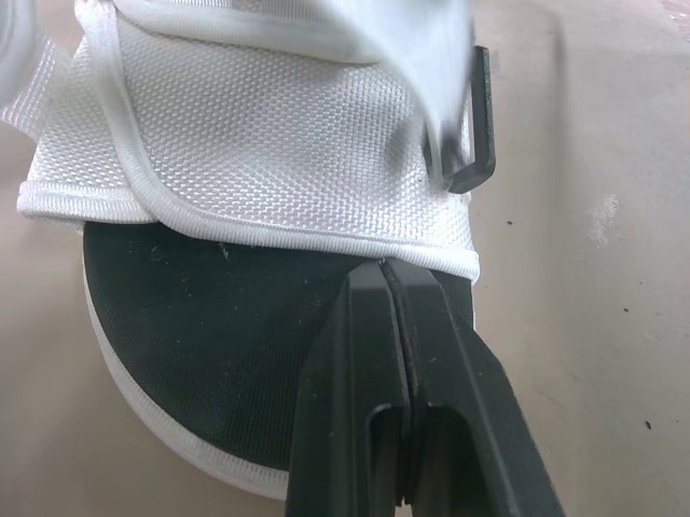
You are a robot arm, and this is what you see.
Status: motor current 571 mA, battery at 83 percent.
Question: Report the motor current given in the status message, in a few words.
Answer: 571 mA

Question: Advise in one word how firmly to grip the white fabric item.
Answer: Gently

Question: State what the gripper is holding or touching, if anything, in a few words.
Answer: The white woven fabric's edge

Question: Say the depth of point x=248, y=293.
Answer: 3.8 in

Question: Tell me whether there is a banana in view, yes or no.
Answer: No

